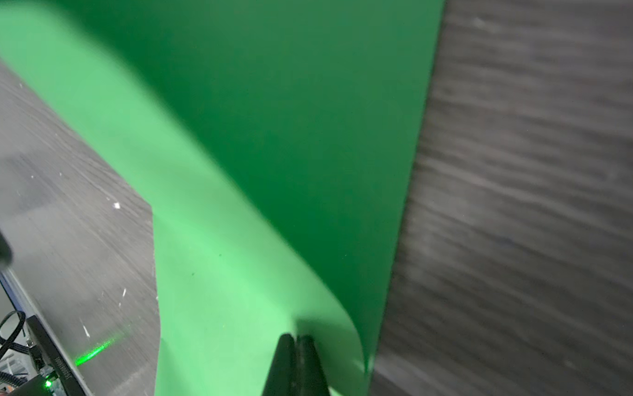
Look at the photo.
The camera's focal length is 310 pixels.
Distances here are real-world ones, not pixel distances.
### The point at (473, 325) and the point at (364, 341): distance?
About 27 mm.

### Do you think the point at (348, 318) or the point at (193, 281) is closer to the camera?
The point at (348, 318).

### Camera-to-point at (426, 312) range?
About 71 mm.

